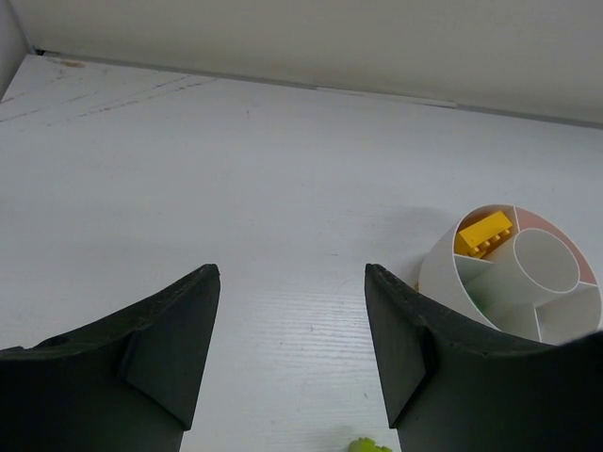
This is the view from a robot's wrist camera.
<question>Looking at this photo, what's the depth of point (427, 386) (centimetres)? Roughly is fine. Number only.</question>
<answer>8</answer>
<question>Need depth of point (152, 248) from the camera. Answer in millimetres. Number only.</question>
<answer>378</answer>
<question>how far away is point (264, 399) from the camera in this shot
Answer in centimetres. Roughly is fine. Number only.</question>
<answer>33</answer>
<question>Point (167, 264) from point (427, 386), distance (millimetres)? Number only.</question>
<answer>339</answer>
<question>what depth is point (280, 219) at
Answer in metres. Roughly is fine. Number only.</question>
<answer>0.42</answer>
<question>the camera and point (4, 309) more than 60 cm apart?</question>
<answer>No.</answer>
